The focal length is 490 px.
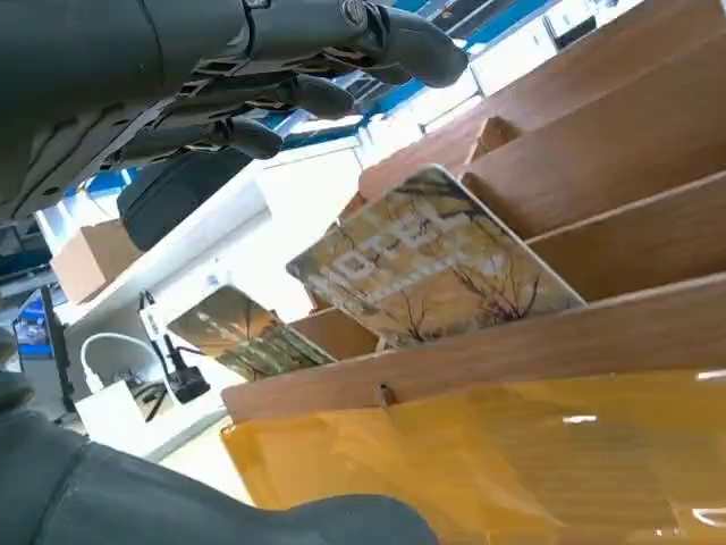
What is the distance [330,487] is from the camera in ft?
0.57

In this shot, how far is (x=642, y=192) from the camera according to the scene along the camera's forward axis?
0.579ft

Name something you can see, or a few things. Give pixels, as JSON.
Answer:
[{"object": "card", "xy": [433, 265]}]

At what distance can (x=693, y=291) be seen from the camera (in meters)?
0.09

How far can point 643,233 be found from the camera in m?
0.11

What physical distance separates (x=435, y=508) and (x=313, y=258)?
0.278 feet

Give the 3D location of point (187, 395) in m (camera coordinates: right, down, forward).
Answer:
(-0.172, 0.120, 0.469)

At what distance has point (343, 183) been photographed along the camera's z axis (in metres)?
0.71

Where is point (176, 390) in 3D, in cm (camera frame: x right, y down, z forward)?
(-18.2, 11.5, 46.7)

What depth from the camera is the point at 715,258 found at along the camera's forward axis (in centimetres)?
10.8

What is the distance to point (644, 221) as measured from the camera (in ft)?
0.37

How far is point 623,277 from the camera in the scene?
0.395 feet
